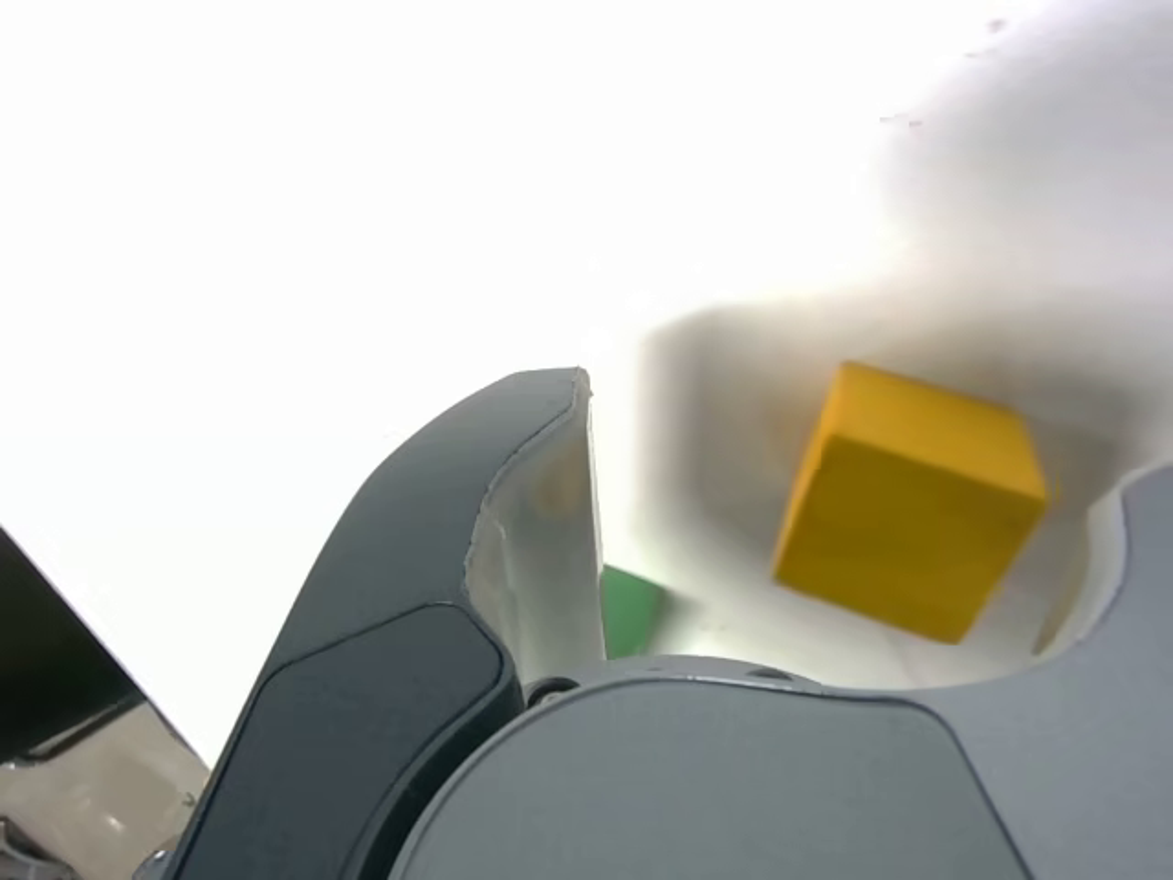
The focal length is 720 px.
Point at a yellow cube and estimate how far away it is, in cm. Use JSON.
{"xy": [919, 499], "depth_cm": 13.7}
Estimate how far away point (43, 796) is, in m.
2.790
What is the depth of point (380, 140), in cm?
18.7
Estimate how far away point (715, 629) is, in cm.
22.2
